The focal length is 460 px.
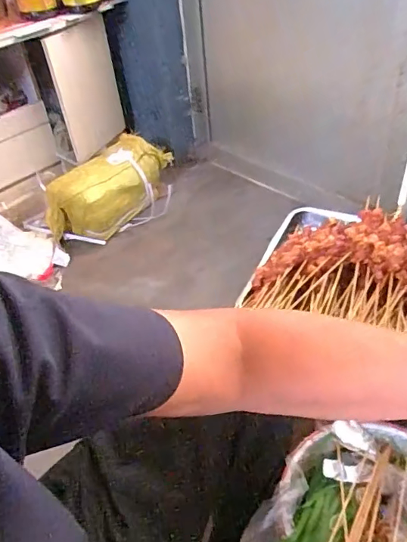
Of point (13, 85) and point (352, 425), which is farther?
point (13, 85)

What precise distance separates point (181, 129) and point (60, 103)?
495mm

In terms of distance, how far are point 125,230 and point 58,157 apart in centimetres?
30.5

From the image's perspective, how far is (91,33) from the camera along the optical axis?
4.229 feet

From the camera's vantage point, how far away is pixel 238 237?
1.348 m

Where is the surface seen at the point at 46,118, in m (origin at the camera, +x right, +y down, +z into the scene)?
(-0.461, -0.448, 1.347)

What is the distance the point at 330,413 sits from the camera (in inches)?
13.48

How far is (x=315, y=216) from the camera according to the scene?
0.940 meters

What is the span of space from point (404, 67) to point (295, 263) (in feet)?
2.131

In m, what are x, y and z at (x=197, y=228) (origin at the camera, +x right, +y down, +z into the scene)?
(-0.017, -0.125, 1.361)

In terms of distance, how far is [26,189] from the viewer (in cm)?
144.5

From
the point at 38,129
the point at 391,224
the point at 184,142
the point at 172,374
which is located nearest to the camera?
the point at 172,374

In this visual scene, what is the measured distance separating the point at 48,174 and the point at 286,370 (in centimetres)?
129.1

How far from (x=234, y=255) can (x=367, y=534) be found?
89.7cm

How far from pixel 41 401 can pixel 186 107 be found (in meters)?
1.521

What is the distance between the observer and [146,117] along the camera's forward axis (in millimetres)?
1648

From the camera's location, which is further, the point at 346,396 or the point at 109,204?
the point at 109,204

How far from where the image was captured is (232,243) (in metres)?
1.349

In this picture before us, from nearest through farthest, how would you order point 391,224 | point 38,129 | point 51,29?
point 391,224
point 51,29
point 38,129

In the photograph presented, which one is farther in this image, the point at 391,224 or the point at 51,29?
the point at 51,29

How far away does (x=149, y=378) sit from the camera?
26.3cm

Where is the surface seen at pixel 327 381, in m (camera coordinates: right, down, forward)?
(0.085, 0.076, 0.316)

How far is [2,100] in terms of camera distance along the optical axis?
125.5cm
